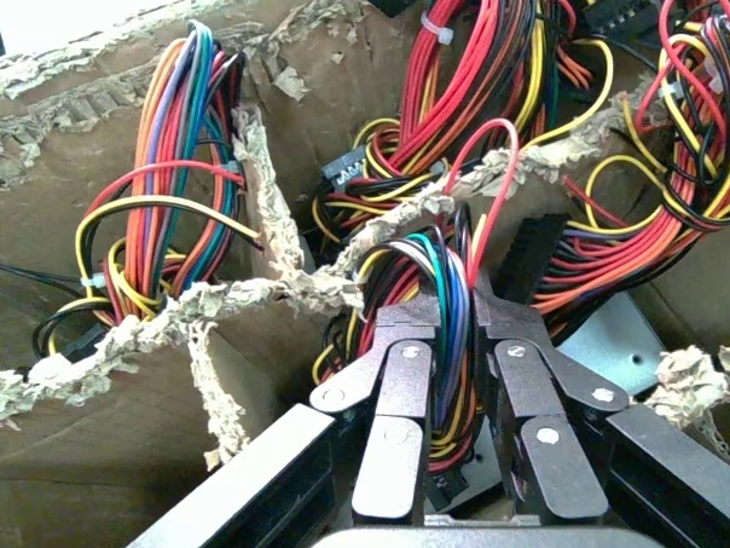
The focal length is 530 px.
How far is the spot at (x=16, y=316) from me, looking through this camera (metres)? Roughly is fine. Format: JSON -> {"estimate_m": 0.24}
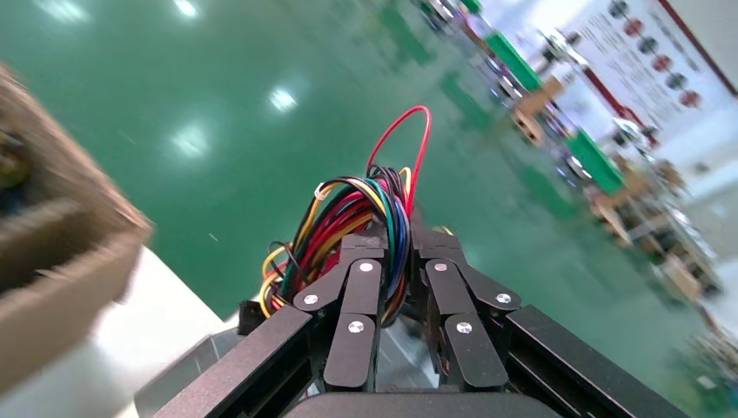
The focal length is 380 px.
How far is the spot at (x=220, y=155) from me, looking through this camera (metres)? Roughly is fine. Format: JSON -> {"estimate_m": 1.63}
